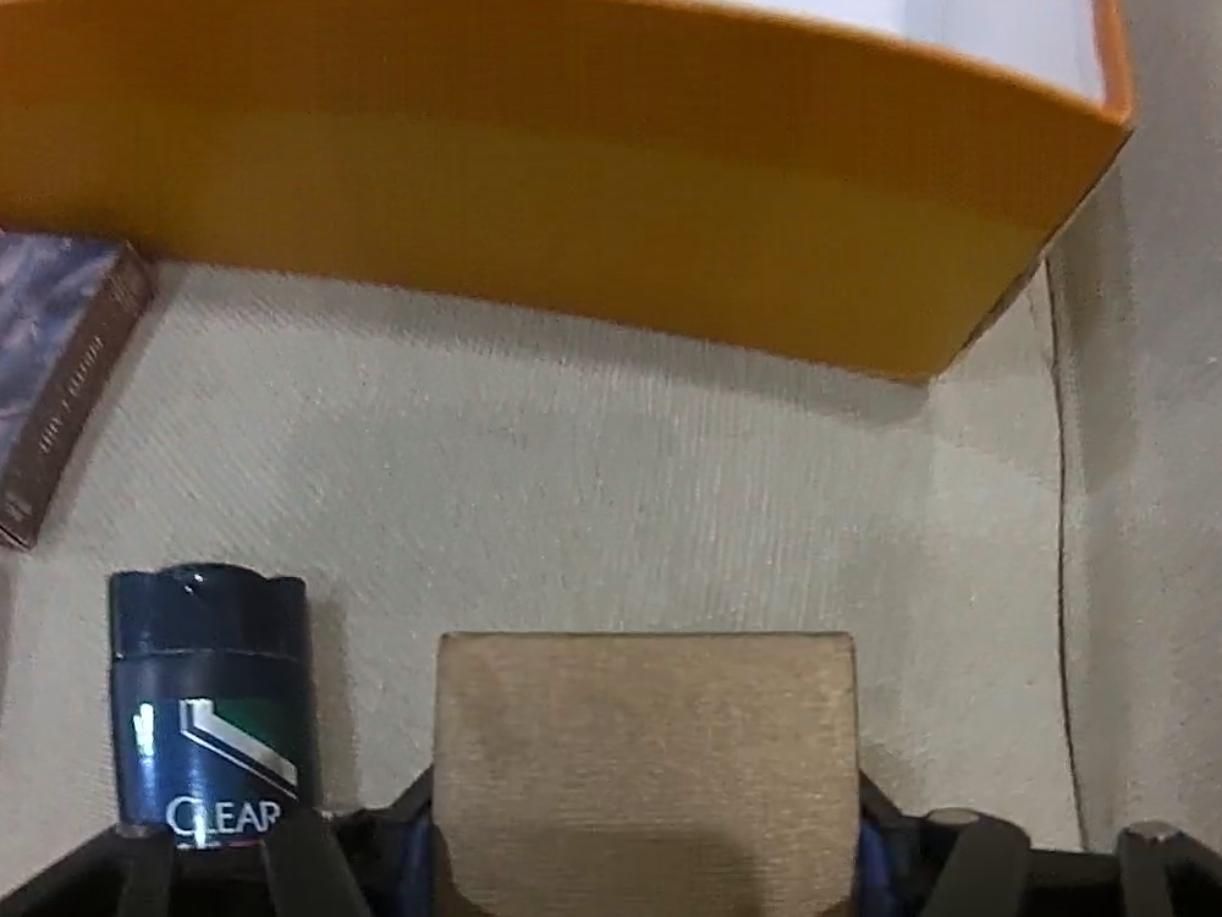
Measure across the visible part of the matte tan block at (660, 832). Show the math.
True size ≈ 5.2 cm
Endpoints: (435, 835), (856, 830)
Apparent size = √((856 − 435)² + (835 − 830)²) = 421 px
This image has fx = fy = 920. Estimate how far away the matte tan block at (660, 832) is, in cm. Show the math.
Depth = focal length × true size / apparent size = 920 × 5.2 / 421 = 11.4 cm
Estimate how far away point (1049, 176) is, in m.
0.151
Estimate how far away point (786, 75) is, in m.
0.143
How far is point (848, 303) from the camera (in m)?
0.212
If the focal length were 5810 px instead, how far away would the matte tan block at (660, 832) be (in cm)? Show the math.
Depth = focal length × true size / apparent size = 5810 × 5.2 / 421 = 71.8 cm
